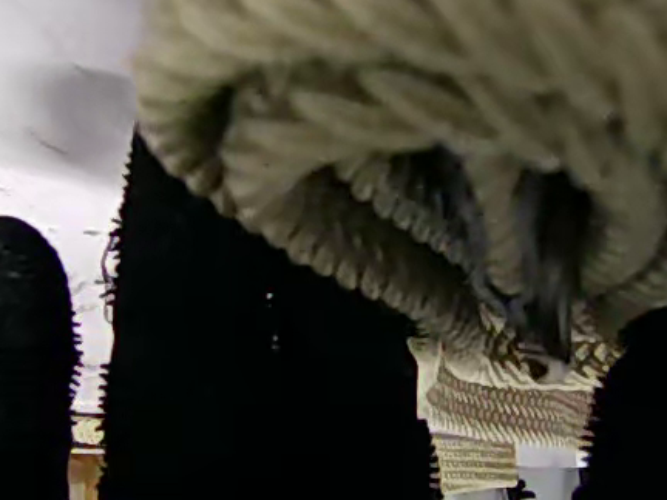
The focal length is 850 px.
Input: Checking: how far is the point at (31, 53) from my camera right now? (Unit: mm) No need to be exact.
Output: It's about 107 mm away.
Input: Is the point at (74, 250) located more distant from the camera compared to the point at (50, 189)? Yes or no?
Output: yes
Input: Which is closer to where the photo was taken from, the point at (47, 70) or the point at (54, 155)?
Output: The point at (47, 70) is closer.
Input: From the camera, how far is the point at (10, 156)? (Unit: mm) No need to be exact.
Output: It's 135 mm away.
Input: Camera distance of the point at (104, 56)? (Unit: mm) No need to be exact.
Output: It's roughly 108 mm from the lens.
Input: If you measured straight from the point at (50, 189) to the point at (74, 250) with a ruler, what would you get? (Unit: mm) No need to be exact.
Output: 35 mm or so.
